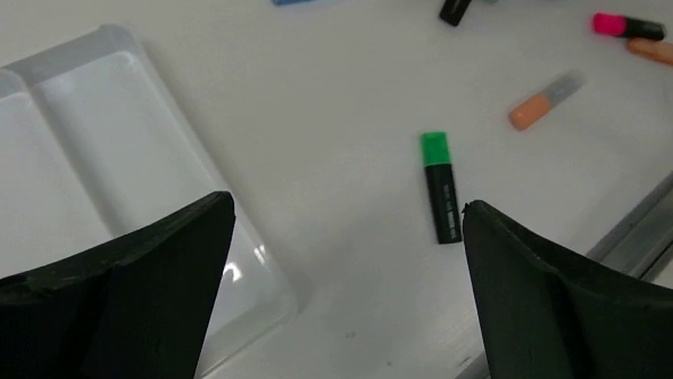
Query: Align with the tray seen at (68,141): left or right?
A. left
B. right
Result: A
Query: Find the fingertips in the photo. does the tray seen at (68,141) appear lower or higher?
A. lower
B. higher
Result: B
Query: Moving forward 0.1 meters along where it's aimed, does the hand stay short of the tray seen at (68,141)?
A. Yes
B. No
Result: A
